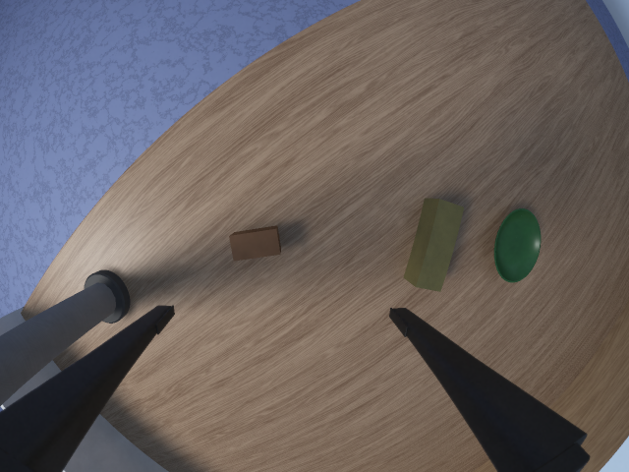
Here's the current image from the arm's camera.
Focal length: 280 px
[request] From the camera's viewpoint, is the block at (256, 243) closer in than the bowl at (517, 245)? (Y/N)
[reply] Y
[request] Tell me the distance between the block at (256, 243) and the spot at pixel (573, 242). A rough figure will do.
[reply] 671 mm
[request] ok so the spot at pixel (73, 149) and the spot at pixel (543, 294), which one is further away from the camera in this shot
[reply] the spot at pixel (73, 149)
